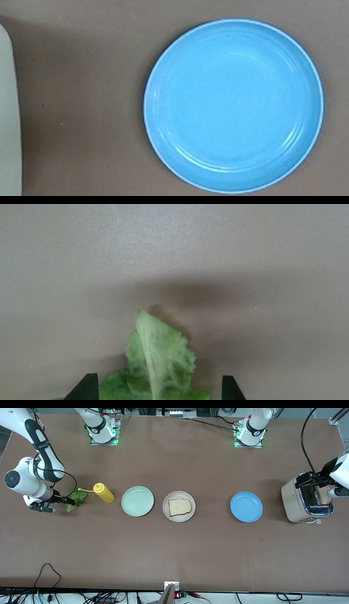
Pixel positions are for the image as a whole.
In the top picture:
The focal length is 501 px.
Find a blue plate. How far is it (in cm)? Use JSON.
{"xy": [233, 105], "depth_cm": 56.6}
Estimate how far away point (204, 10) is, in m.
0.55
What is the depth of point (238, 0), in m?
0.55
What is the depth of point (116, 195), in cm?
59.2
